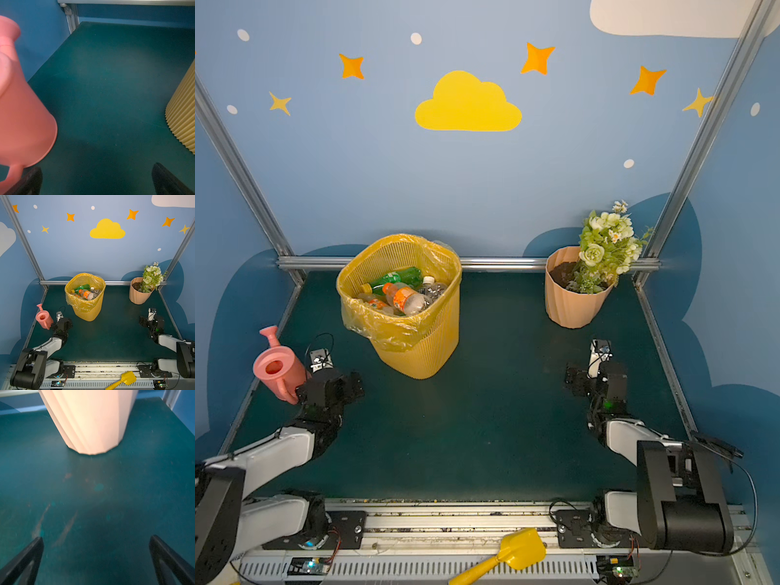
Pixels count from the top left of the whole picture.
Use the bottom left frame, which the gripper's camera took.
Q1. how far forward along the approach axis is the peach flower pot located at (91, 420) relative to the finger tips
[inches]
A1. It's 5.2 inches.

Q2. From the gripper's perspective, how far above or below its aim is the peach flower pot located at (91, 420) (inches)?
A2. Estimate: 3.4 inches up.

